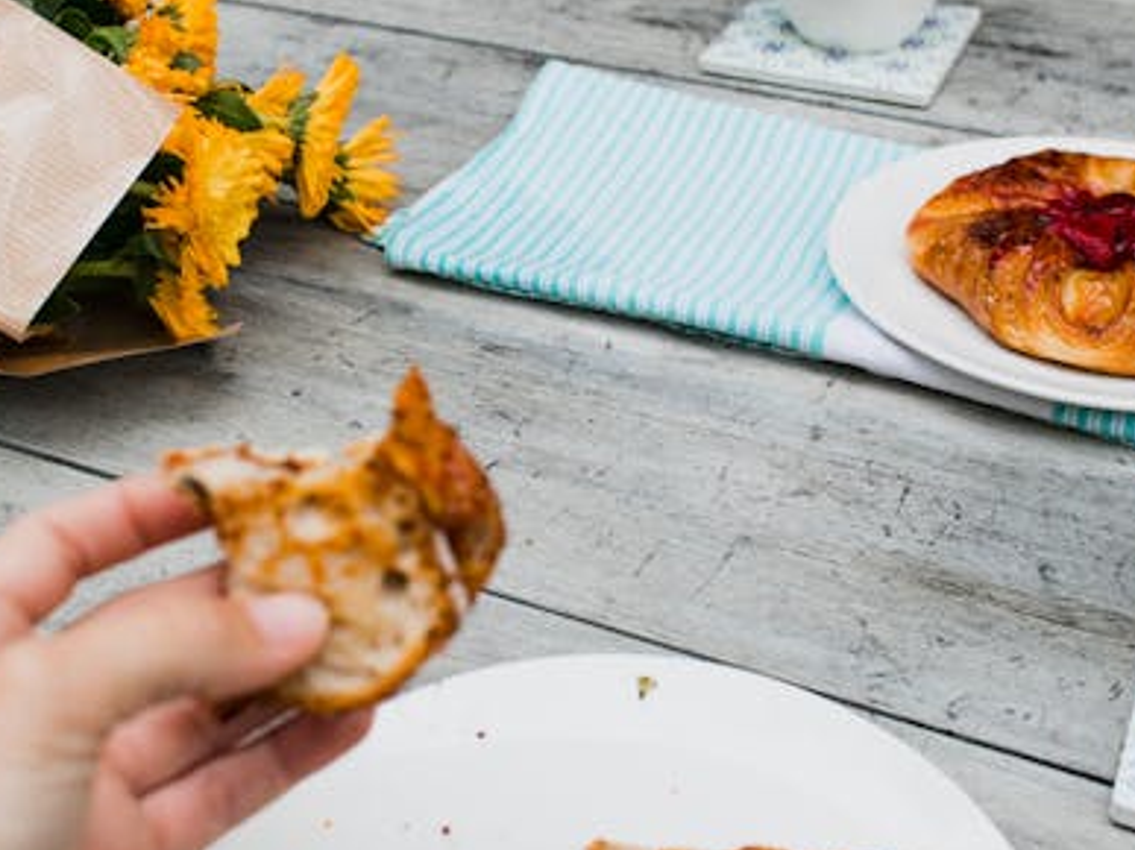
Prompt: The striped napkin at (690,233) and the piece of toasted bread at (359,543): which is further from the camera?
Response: The striped napkin.

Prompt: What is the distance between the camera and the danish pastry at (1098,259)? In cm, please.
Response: 81.9 centimetres.

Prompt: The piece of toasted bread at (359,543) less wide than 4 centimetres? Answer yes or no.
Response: No.

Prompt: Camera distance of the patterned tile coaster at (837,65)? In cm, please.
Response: 102.4 centimetres.

